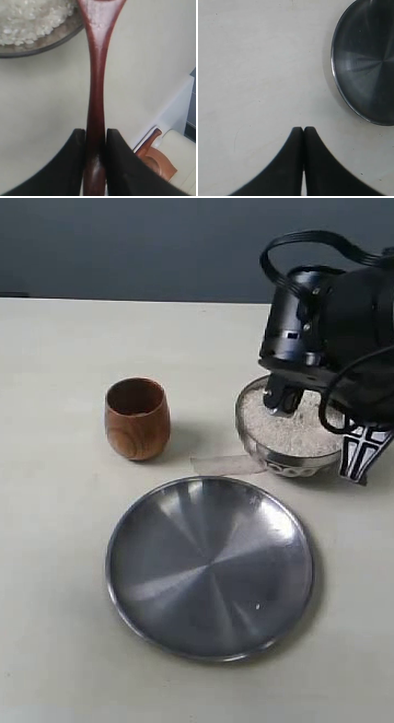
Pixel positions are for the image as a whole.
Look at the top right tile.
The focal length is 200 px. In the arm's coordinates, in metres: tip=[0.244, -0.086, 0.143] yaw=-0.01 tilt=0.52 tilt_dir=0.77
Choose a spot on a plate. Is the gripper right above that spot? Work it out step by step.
Plate: at (383, 61)
Where the gripper would land: (259, 113)
Offset right in the image ~ 0.194 m
Offset up in the image ~ 0.075 m
Image right, in the arm's axes = (cos(yaw), sin(yaw)) = (cos(-0.01), sin(-0.01)) = (1.000, -0.010)
Image up, in the arm's axes = (-sin(yaw), cos(yaw)) = (0.010, 1.000)
Move = offset right * image right + offset up * image up = 0.194 * (1.000, -0.010) + 0.075 * (0.010, 1.000) = (0.195, 0.073) m
New position = tip + move = (0.244, -0.086) + (0.195, 0.073) = (0.439, -0.013) m
Length of the move = sqrt(0.195**2 + 0.073**2) = 0.208 m
Lined up (within 0.02 m)? 0.208 >= 0.02, so no
